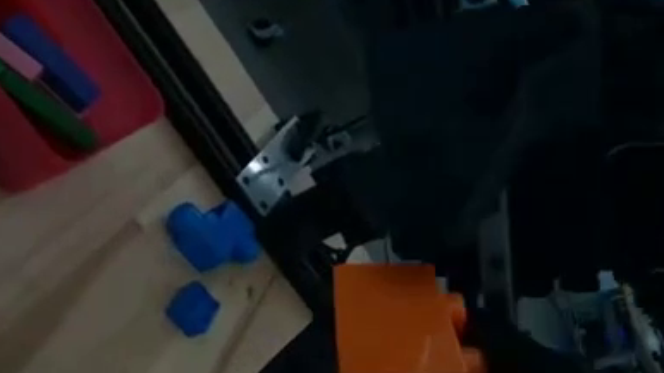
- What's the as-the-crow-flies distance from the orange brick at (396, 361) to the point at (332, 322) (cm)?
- 1.5 cm
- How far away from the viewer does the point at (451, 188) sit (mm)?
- 113 mm
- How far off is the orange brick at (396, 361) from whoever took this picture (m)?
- 0.083 m
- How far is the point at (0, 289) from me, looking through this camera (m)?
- 0.349 m
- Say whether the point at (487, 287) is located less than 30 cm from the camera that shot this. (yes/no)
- Yes
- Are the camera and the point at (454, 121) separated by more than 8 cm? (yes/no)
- Yes
